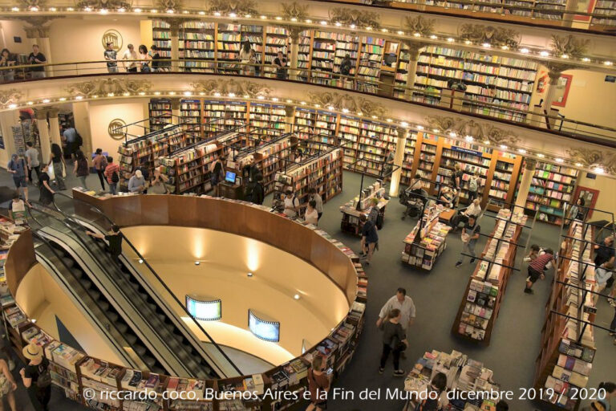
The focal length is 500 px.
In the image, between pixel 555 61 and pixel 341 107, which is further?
pixel 341 107

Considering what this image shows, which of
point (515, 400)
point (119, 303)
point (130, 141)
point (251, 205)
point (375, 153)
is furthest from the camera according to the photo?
point (375, 153)

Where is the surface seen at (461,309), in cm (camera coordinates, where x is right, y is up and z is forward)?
(292, -197, 957)

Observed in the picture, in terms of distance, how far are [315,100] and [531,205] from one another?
25.2 feet

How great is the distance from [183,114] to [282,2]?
570 cm

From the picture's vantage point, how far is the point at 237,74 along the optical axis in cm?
1753

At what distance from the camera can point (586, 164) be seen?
503 inches

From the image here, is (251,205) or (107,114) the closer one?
(251,205)

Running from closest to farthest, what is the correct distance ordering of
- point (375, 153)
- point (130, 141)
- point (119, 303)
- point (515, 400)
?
point (515, 400) → point (119, 303) → point (130, 141) → point (375, 153)

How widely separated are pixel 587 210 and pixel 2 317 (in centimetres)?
1428

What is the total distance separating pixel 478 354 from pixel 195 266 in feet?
25.1

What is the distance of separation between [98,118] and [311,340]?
1065 cm

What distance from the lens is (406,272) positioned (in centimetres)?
1191

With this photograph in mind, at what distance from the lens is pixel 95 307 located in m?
10.4

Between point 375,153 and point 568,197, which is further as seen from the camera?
point 375,153

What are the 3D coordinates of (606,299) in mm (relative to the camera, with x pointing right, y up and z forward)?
(6901, -2177, 11641)

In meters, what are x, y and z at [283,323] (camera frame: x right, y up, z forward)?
(-0.63, -3.04, 13.05)

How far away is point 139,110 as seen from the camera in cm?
1802

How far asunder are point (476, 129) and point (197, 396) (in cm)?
1074

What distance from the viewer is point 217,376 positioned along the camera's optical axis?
36.2 ft

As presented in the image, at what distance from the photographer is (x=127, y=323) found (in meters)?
10.5

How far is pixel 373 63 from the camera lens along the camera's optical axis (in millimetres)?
18250

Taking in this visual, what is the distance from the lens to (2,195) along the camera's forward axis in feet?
43.2
